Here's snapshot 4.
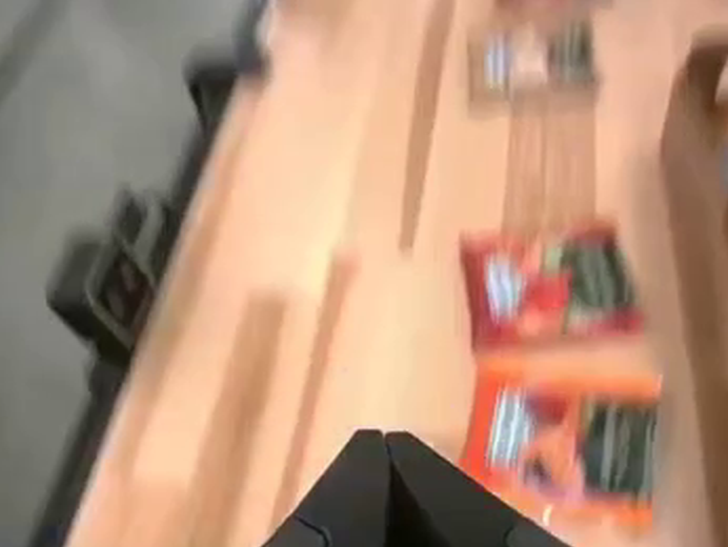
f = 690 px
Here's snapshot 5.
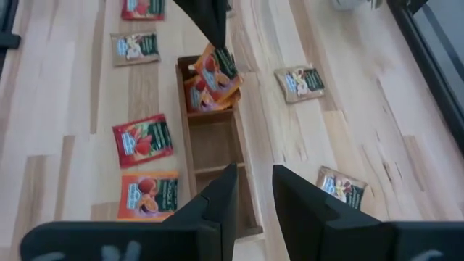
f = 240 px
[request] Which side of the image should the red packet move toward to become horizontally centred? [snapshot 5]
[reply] right
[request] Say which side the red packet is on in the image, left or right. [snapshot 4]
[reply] right
